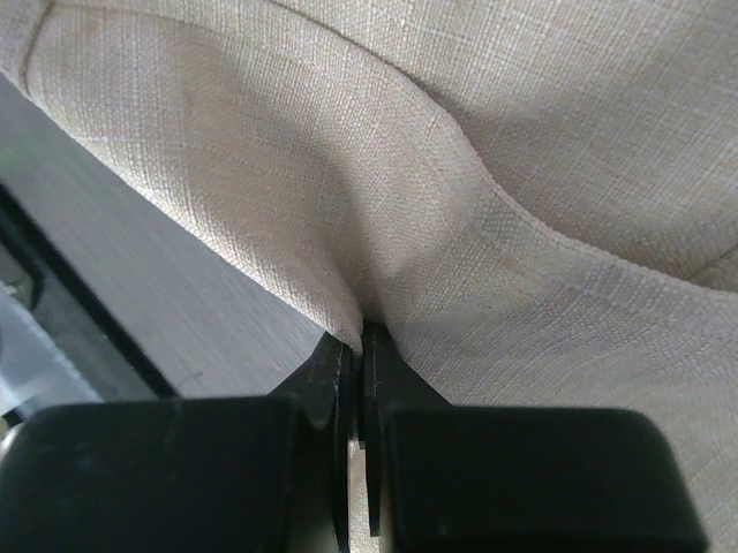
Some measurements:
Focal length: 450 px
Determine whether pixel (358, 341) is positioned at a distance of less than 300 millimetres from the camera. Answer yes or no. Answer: yes
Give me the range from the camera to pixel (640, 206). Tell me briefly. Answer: Pixel (640, 206) lies at roughly 87 millimetres from the camera.
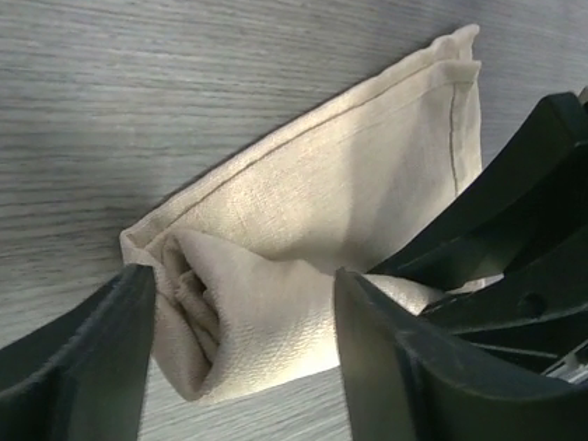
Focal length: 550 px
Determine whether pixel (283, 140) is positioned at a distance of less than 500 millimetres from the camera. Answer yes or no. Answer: yes
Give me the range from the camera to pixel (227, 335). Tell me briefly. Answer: Pixel (227, 335) lies at roughly 162 millimetres from the camera.
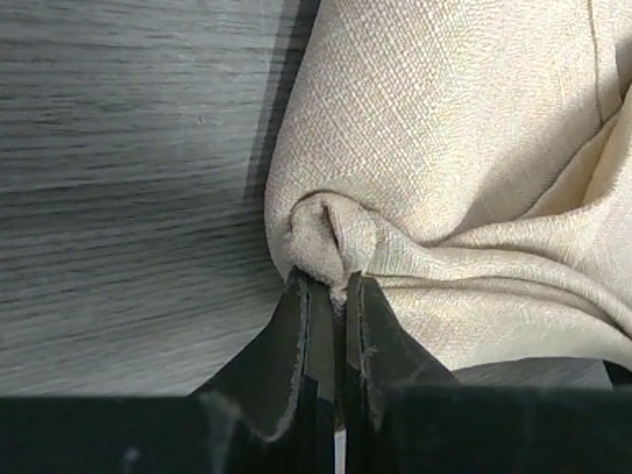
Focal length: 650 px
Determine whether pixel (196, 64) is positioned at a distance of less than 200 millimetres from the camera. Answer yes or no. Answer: yes
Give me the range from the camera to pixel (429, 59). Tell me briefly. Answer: Pixel (429, 59) lies at roughly 140 millimetres from the camera.
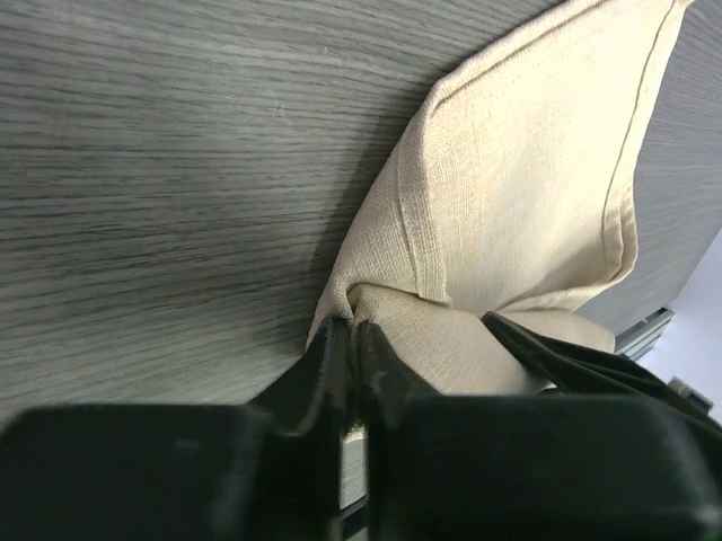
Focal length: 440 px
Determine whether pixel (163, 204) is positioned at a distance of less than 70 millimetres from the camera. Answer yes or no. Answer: no
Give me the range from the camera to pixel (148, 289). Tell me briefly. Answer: Pixel (148, 289) lies at roughly 107 millimetres from the camera.
